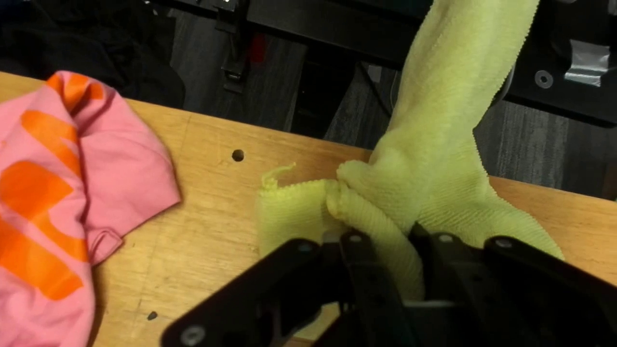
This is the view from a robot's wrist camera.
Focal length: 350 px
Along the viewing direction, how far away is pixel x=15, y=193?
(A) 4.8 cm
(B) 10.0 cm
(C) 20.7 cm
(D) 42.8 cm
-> C
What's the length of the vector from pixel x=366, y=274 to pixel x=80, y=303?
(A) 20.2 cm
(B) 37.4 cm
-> A
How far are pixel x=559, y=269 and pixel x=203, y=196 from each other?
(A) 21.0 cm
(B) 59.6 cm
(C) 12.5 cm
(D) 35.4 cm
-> A
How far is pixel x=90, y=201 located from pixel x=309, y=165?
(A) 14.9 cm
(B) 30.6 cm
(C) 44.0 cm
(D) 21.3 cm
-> A
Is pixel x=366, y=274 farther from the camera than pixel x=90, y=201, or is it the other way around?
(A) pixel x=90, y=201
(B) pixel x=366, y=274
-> A
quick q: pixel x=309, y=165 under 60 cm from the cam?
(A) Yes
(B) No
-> A
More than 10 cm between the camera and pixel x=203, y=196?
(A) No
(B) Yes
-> B
